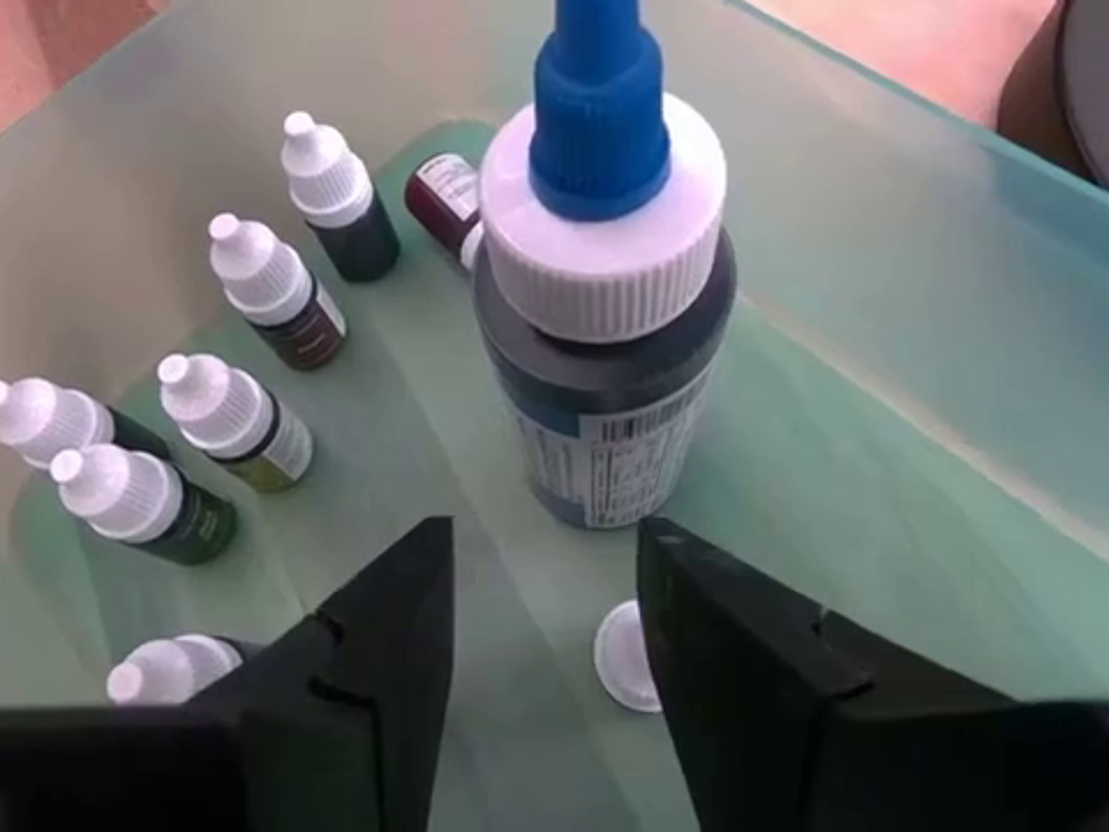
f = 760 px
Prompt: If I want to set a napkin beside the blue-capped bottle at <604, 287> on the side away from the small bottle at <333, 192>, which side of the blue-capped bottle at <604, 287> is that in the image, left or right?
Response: right

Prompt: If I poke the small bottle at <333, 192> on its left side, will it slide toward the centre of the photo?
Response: yes

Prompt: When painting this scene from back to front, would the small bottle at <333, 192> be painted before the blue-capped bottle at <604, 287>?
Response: yes

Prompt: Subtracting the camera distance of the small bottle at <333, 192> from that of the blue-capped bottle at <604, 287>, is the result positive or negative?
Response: negative

